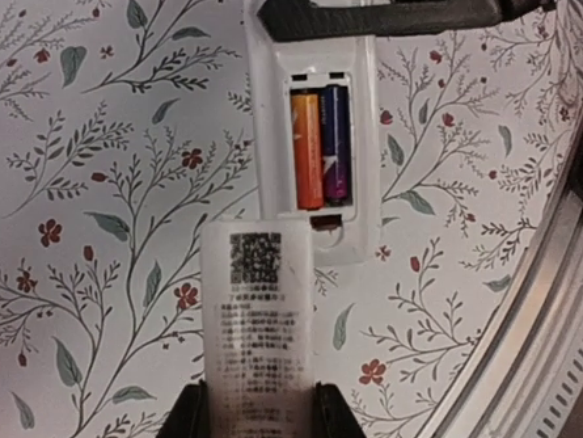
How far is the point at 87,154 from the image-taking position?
0.268 meters

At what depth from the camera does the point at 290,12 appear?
0.450ft

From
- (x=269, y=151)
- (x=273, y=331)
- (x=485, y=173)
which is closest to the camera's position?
(x=273, y=331)

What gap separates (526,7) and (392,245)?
19.8 cm

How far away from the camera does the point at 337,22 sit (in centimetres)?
13.8

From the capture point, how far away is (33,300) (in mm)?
245

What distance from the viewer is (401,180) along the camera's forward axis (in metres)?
0.314

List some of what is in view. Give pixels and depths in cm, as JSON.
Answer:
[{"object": "white remote control", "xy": [266, 130], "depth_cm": 15.8}, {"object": "loose white battery cover", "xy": [257, 327], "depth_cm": 9.1}, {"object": "aluminium rail", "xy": [526, 366], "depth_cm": 31.1}]

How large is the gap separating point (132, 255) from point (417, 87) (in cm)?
24.4

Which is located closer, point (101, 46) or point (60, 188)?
point (60, 188)

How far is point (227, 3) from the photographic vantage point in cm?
31.0

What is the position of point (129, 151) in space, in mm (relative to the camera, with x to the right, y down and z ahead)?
(-106, -43, 275)

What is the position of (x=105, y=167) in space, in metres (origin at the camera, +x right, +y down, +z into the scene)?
(-0.120, -0.032, 0.270)

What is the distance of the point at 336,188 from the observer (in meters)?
0.167

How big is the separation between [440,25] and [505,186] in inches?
9.30

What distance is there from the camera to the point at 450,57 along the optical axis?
1.138 ft

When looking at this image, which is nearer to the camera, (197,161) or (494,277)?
(197,161)

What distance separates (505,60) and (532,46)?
5.1cm
